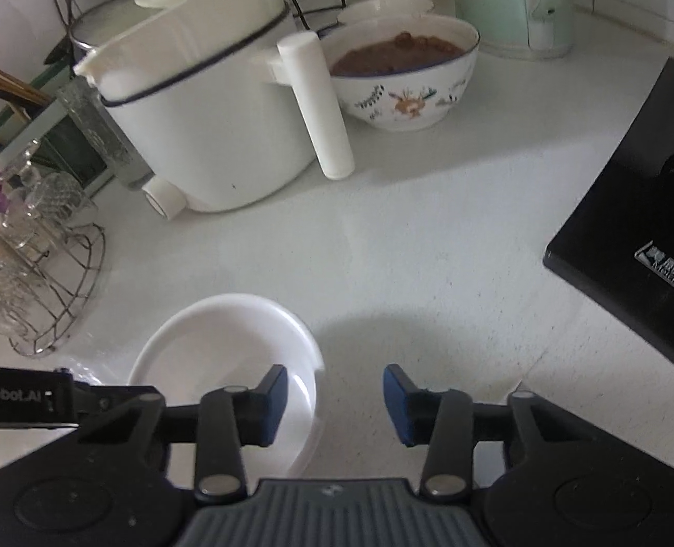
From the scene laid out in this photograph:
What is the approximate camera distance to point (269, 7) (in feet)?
0.718

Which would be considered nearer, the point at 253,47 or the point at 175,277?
the point at 253,47

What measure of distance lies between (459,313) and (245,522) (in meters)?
0.194

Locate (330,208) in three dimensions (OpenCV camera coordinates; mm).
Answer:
(-5, -50, 293)

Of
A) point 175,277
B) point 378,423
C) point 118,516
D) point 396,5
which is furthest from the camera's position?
point 396,5

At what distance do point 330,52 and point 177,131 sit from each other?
178mm

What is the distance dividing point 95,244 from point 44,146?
0.500ft

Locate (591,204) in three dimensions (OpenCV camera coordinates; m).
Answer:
(0.180, -0.049, 0.224)

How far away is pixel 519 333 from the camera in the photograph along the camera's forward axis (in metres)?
0.202

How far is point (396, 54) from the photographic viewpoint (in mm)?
321

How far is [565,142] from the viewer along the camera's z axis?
0.905 ft

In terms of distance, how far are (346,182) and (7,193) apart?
0.336 meters

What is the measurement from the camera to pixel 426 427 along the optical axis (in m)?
0.094

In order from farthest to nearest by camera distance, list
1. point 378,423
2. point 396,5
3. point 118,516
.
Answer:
point 396,5 → point 378,423 → point 118,516

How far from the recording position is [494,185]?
0.267 metres

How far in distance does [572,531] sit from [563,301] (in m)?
0.197

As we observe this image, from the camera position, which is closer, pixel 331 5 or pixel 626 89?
pixel 626 89

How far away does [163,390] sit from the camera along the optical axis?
0.654ft

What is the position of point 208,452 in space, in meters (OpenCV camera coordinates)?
(-0.024, 0.034, 0.064)

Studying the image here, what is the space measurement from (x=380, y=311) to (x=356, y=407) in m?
0.061

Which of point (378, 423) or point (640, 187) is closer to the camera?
point (378, 423)

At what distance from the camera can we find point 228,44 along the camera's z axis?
210 mm

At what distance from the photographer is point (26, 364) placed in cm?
28.9
